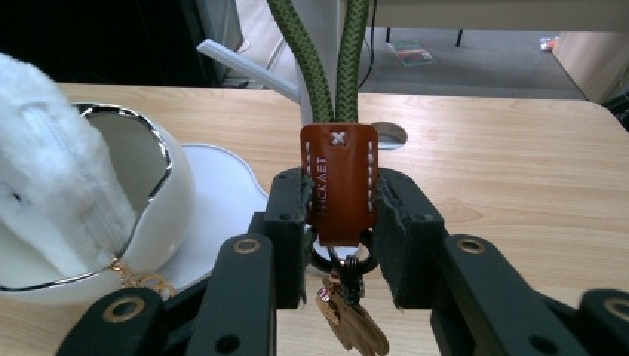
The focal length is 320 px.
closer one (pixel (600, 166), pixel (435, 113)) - pixel (600, 166)
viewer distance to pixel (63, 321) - 23cm
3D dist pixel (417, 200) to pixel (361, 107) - 33cm
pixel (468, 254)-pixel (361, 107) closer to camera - pixel (468, 254)
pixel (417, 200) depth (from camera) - 8cm
